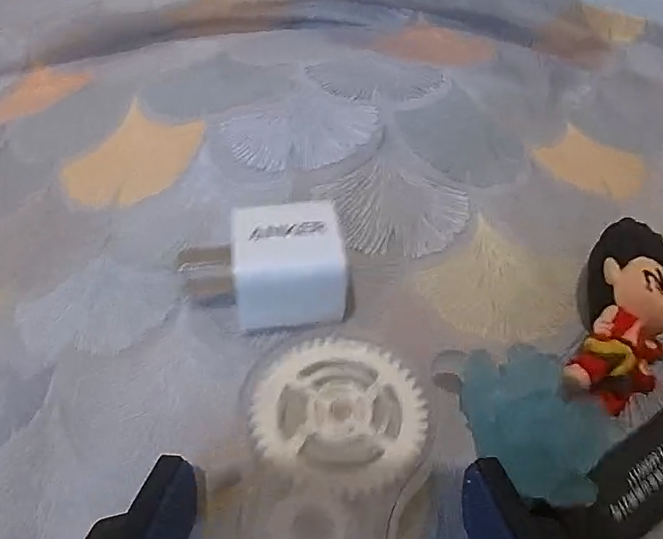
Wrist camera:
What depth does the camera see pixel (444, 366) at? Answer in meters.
0.145 m.
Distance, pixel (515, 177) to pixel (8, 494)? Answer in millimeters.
199 mm.
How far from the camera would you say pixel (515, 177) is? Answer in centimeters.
20.0 cm.
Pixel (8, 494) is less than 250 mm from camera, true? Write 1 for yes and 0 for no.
1
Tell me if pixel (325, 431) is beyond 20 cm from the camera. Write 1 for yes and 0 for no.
0
